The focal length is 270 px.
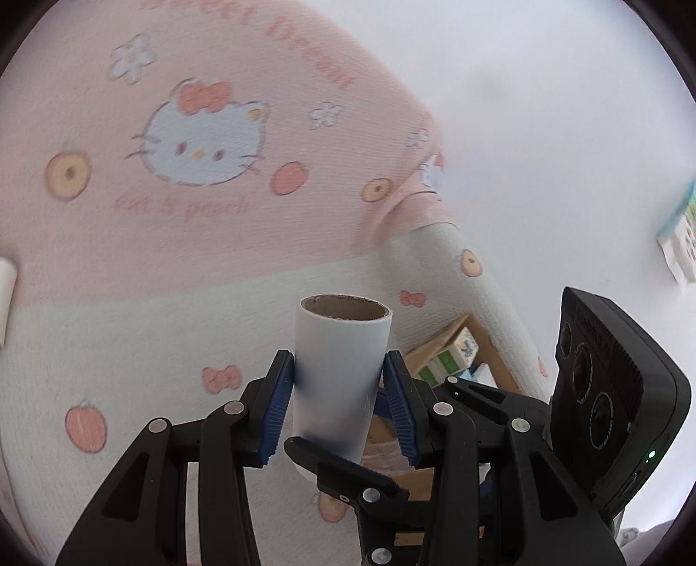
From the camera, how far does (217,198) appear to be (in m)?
0.352

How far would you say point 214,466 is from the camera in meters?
0.051

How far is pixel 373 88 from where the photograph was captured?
36.3 centimetres

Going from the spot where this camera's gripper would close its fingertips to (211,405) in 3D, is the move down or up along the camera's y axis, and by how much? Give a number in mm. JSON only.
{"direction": "down", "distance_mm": 105}

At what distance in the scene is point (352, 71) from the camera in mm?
314

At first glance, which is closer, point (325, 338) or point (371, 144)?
point (325, 338)

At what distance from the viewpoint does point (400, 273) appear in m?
0.562

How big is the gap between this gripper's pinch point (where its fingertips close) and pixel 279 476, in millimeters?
248

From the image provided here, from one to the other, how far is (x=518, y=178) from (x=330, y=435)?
0.706 m

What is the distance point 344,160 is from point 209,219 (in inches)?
10.42

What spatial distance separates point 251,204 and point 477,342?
456 millimetres

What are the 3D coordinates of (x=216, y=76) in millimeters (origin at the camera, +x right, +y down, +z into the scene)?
(-154, -256, 219)

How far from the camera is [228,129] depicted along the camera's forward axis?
288 mm

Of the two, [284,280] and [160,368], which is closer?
[160,368]

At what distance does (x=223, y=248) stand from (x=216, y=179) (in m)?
0.118

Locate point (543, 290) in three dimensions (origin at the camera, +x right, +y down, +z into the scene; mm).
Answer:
(473, 4, 503)

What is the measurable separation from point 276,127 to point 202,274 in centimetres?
24.6

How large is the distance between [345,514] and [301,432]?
270 mm

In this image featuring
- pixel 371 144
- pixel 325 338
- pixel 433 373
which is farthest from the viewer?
pixel 371 144

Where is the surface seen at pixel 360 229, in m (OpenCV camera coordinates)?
(0.038, -0.132, 0.584)

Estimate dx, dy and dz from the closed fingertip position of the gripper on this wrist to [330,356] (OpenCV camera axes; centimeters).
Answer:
(-0.5, -0.7, -2.4)

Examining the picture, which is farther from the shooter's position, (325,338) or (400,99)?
(400,99)

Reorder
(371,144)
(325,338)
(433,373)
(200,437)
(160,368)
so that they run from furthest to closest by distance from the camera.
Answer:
(371,144)
(433,373)
(160,368)
(325,338)
(200,437)

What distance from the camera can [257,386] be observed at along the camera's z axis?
90 millimetres

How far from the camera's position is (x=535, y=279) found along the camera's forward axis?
514mm

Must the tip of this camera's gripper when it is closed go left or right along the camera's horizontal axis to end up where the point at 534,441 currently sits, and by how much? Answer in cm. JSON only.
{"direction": "right", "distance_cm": 5.8}

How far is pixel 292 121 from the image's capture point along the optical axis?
338 millimetres
